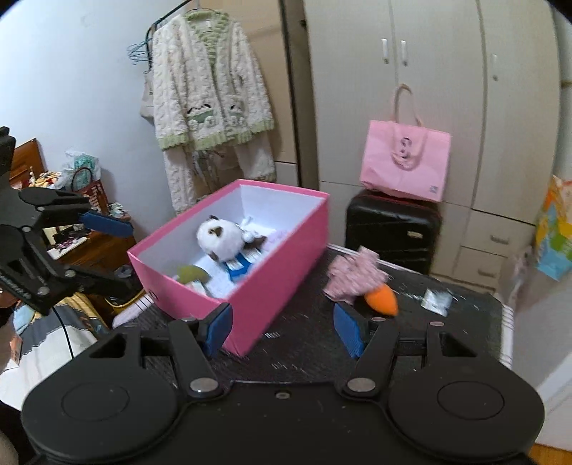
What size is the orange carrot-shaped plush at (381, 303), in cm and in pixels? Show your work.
Actual size ≈ 3.9 cm
Edge pixels: (372, 309), (396, 296)
Apparent size = √((396 - 372)² + (309 - 296)²) = 27 px
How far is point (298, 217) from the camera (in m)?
0.515
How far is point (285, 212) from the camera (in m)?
0.526
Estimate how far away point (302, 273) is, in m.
0.439
